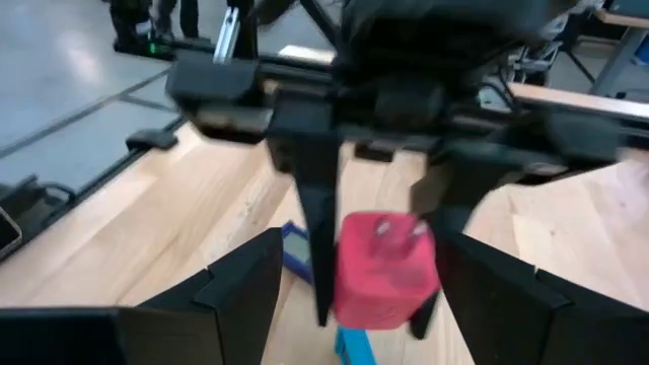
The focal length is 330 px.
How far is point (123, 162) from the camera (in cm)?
38.1
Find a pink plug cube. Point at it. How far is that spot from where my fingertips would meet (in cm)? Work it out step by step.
Where the fingertips would meet: at (357, 241), depth ≈ 10.9 cm
Pink plug cube: at (386, 270), depth ≈ 10.5 cm
Ahead = object depth - fingertip depth = 10.5 - 10.9 = -0.4 cm
Right of the fingertips ≈ 0.9 cm
Down from the fingertips ≈ 0.8 cm
Distance = √(ahead² + right² + down²) = √((-0.4)² + 0.9² + 0.8²) = 1.3 cm
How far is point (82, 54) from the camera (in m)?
2.888
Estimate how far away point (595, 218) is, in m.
0.347
